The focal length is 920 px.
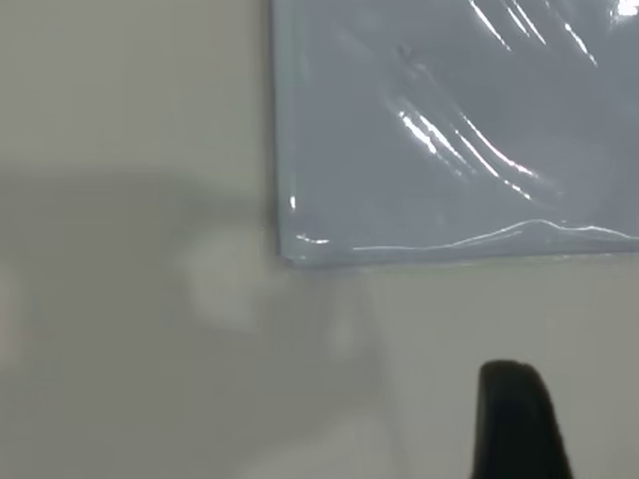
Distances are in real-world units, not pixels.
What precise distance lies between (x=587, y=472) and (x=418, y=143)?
155mm

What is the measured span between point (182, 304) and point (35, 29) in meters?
0.113

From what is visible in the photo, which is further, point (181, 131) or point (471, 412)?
point (181, 131)

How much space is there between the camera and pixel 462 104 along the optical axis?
1.223ft

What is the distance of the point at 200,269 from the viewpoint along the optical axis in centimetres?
34.9

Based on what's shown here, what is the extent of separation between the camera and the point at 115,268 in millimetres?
342

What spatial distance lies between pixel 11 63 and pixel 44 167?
0.039 m

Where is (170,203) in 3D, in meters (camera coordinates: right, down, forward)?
(-0.055, -0.014, 0.347)

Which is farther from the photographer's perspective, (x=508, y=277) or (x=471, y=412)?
(x=508, y=277)

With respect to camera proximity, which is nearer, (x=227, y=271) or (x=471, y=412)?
(x=471, y=412)

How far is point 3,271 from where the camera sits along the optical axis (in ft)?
1.095

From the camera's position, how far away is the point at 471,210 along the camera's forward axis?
14.66 inches

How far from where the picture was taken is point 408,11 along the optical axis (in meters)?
0.368

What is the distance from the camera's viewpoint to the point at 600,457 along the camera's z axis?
1.264 ft

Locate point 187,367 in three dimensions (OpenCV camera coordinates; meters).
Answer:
(-0.049, 0.048, 0.347)

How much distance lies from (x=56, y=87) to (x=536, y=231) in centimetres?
19.5

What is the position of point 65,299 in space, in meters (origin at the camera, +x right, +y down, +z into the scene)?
(-0.091, 0.022, 0.338)

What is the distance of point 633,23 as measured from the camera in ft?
1.267

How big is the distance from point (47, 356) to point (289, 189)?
107 mm

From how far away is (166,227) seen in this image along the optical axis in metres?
0.347

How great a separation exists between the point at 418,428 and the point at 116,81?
0.177 m
